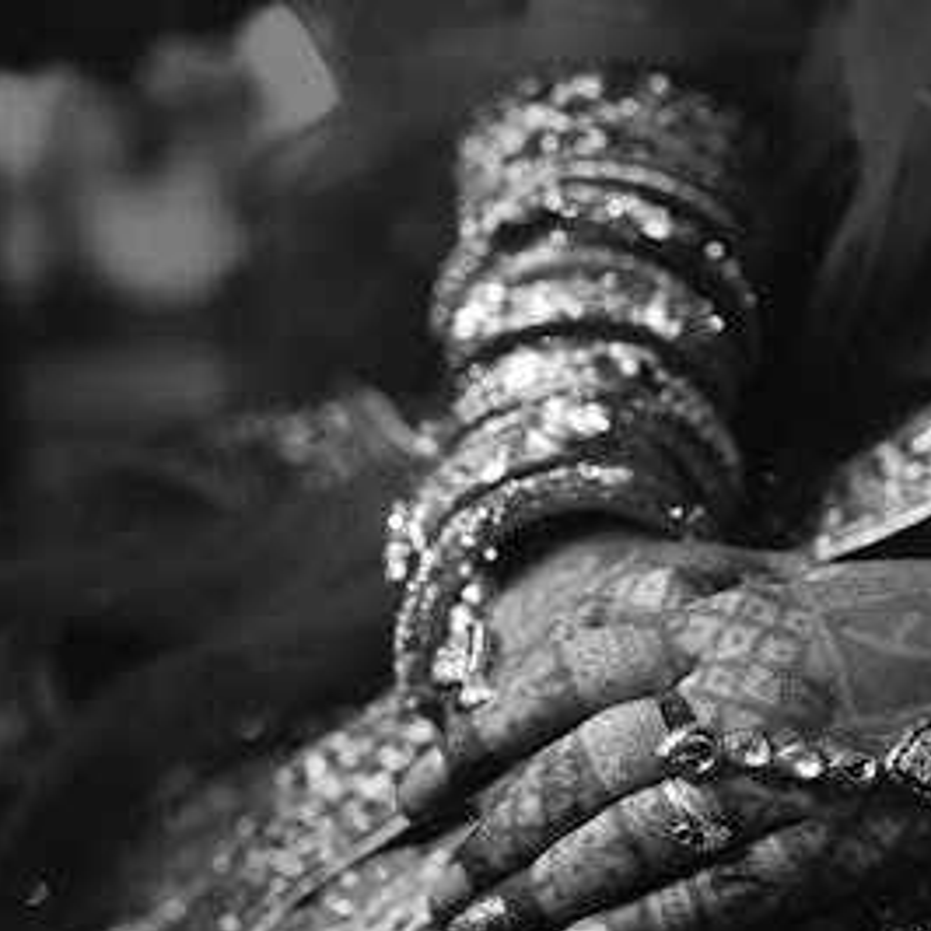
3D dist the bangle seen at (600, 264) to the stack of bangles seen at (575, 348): 2.6 centimeters.
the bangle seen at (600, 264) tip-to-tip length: 6.6 centimeters.
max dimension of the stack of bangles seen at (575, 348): 15.4 centimeters.
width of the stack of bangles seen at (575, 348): 7.3 centimeters.
